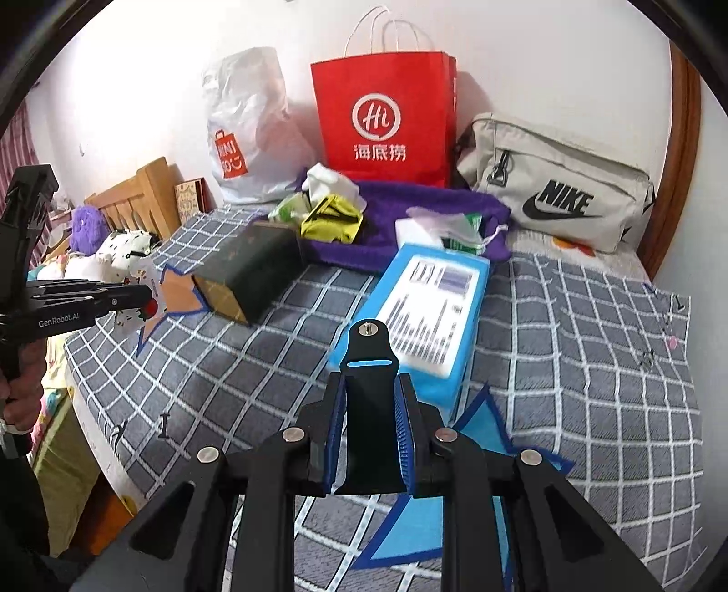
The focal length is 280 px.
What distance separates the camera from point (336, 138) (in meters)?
0.439

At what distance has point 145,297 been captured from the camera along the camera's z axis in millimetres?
180

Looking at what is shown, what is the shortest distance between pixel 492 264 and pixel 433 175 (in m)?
0.231

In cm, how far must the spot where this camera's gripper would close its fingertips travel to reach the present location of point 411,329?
7.7

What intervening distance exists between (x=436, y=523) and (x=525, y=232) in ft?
1.393

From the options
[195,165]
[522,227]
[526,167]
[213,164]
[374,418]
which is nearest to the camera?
[374,418]

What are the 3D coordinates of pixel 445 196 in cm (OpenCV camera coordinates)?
(12.4, -18.7, 42.5)

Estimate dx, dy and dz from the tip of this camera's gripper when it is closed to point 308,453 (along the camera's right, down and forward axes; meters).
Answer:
(-0.020, 0.007, -0.054)

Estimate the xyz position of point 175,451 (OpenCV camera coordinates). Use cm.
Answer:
(-17.8, 12.9, 18.7)

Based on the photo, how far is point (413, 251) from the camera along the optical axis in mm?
263

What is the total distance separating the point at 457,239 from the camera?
0.318 meters

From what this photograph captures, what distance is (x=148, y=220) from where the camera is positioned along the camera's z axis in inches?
35.63

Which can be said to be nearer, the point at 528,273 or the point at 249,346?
the point at 249,346

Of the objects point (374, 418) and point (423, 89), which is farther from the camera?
point (423, 89)

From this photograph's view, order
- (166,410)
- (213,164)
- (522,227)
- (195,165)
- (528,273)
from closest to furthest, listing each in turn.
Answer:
(166,410) → (528,273) → (522,227) → (213,164) → (195,165)

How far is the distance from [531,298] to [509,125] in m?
0.275

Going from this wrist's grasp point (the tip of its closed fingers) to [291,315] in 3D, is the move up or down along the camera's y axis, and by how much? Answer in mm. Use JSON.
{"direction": "up", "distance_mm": 30}

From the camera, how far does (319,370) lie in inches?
9.66

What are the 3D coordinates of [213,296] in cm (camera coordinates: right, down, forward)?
(-17.5, -1.5, 28.0)

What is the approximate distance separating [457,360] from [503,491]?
118 millimetres

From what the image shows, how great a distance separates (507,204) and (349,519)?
45.2cm

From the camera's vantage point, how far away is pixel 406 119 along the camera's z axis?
0.370m

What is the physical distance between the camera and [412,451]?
2.95 inches

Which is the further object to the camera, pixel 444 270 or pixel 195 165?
pixel 195 165

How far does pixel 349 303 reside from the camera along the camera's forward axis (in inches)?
11.85

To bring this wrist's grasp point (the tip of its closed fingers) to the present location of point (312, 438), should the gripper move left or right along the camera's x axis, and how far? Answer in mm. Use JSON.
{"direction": "left", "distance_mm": 19}

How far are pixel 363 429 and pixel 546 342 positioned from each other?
0.213 m
